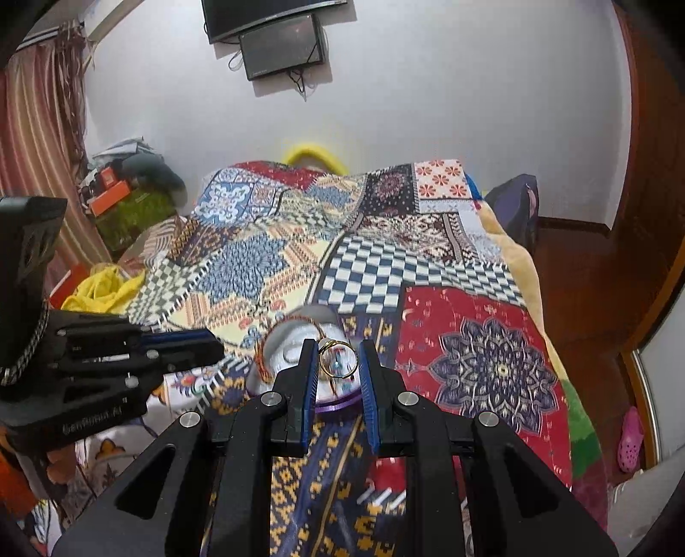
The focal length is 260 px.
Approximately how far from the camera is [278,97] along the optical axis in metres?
1.091

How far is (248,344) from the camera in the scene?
9.95 inches

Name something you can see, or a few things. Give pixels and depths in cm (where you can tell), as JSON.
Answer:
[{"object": "box", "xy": [291, 339], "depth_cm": 22.1}, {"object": "thin gold ring", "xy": [338, 359]}, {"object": "dark screen", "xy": [283, 47]}, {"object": "bedspread", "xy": [471, 351], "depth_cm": 19.3}]

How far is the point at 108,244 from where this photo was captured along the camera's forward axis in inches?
52.05

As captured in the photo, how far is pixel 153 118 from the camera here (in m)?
1.168

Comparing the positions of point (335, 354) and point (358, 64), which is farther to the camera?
point (358, 64)

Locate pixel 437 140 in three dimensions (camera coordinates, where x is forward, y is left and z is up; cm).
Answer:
(111.8, -52.0, 71.5)

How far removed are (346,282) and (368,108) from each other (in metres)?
1.166

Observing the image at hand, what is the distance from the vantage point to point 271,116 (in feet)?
3.824

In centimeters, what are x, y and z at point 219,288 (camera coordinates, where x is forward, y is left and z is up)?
(31.1, 14.3, -0.6)

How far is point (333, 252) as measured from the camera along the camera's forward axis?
0.326m

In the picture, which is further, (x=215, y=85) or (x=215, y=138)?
(x=215, y=138)

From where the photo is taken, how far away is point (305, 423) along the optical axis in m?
0.070

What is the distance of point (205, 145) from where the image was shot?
1.302 meters

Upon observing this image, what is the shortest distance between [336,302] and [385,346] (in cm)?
7.9

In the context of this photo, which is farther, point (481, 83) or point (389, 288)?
point (481, 83)

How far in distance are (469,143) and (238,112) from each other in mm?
1234

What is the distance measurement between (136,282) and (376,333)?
0.661 metres
